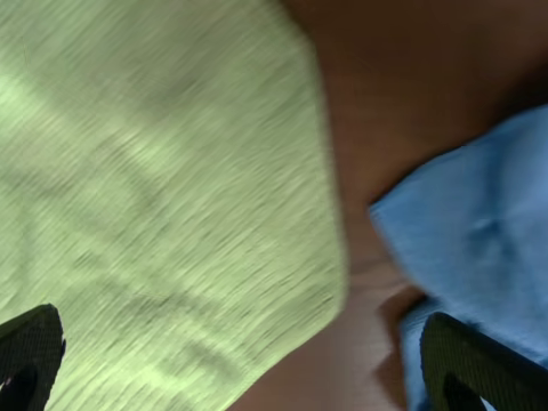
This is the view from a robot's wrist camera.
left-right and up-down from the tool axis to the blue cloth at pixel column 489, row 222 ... Right 16.8 cm, then down 4.3 cm
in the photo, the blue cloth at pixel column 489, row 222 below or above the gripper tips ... Above
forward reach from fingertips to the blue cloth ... 15.0 cm
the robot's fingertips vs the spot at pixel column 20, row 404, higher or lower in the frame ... Higher
